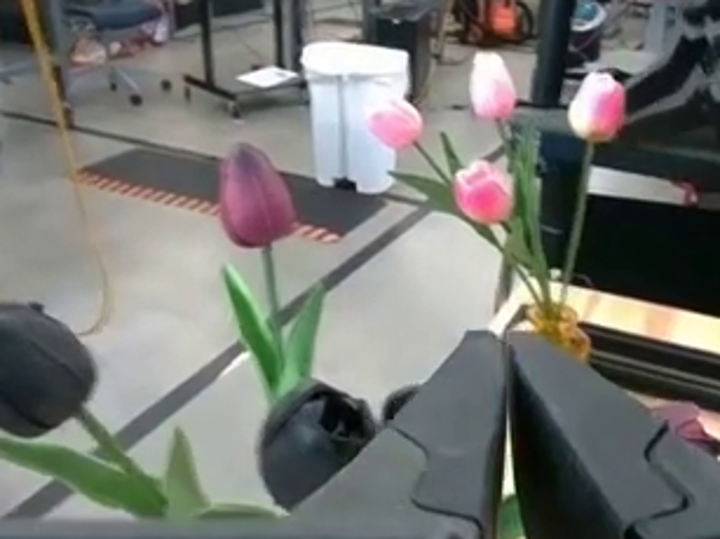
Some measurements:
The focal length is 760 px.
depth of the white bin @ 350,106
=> approx. 332.8 cm
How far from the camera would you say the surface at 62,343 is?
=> approx. 25.1 cm
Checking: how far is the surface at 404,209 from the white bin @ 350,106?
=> approx. 51.1 cm
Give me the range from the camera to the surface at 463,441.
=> approx. 7.1 cm
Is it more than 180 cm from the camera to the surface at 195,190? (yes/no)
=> yes
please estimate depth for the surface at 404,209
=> approx. 332.0 cm
